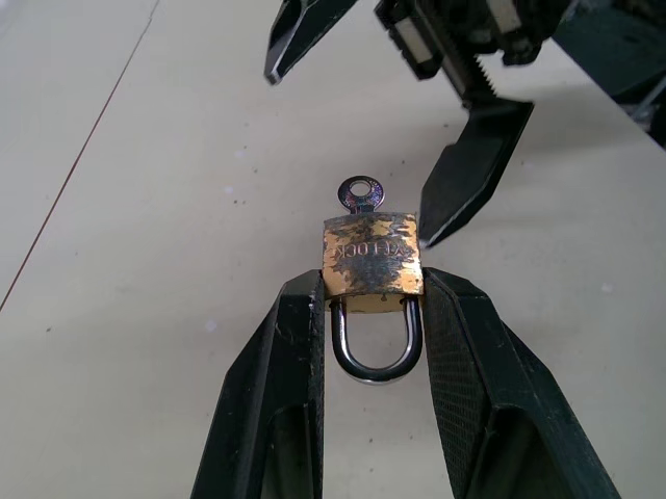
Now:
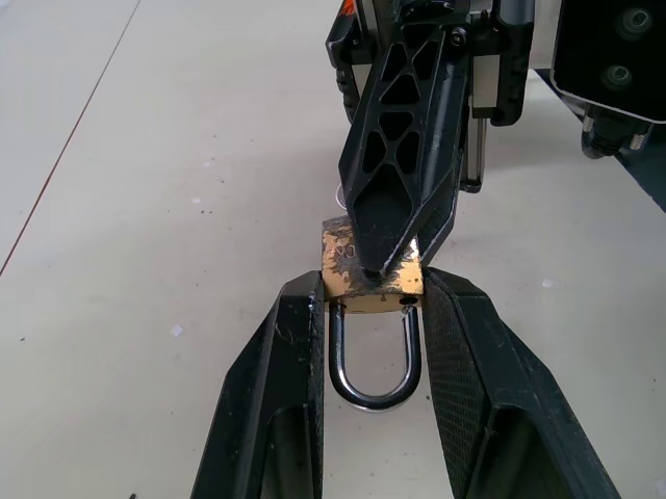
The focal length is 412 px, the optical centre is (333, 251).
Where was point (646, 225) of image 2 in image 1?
out of view
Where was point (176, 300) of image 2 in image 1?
[209, 294]
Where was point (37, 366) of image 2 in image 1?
[62, 362]
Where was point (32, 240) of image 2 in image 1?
[57, 230]
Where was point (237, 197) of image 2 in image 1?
[271, 185]
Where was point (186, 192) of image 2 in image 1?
[217, 181]
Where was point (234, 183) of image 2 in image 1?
[267, 171]
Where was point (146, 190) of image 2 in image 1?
[174, 179]
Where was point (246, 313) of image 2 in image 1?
hidden
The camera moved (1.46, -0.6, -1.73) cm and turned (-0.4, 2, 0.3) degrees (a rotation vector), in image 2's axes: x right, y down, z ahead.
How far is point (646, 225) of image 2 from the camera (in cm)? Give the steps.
In image 1: out of view, so can't triangulate
Estimated depth ≈ 23.9 cm
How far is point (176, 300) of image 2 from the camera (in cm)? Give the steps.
In image 1: (209, 294)
Lens distortion: small
Without the rotation = (209, 294) rotated by (0.4, -2, -0.3) degrees = (193, 292)
Disparity in x = 193 − 176 = 17 px
Pixels from centre = 193 − 333 = -140 px
Depth = (focal length × move right − pixels from centre × move ahead) / disparity = (412 × 1.46 − (-140) × (-1.73)) / 17 = (601.52 − 242.2) / 17 = 359.32 / 17 = 21.1 cm
